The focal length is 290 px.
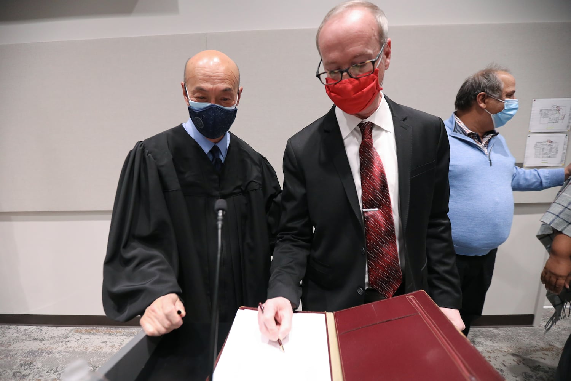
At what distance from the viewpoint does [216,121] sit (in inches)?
44.8

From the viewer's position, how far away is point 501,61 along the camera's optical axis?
7.10 feet

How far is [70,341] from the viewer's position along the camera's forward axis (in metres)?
2.59

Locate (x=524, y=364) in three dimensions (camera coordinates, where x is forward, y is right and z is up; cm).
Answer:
(218, 181, -131)

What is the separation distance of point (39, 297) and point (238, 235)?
9.07ft

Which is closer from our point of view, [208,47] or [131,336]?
[208,47]

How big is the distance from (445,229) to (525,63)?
1.92 meters

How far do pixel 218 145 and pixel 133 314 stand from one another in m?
0.70

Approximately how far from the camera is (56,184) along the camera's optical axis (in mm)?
2475

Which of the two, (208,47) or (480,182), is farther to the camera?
(208,47)

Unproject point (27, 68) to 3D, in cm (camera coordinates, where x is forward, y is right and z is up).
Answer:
(229, -205, 97)

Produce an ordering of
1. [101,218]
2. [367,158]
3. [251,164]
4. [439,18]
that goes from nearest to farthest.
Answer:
[367,158]
[251,164]
[439,18]
[101,218]

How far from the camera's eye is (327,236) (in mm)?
1069

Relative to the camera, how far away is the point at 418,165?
3.38ft

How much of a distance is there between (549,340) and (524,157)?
156cm

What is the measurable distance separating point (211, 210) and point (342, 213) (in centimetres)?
55

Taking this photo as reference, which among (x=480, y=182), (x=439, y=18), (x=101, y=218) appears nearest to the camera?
(x=480, y=182)

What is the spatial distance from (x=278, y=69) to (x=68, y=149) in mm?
1862

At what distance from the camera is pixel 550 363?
7.17 ft

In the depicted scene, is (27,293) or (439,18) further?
(27,293)

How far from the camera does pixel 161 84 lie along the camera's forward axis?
2.26m

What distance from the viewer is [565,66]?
2.18m

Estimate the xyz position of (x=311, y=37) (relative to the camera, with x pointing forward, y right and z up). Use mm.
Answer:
(2148, 192, 1140)
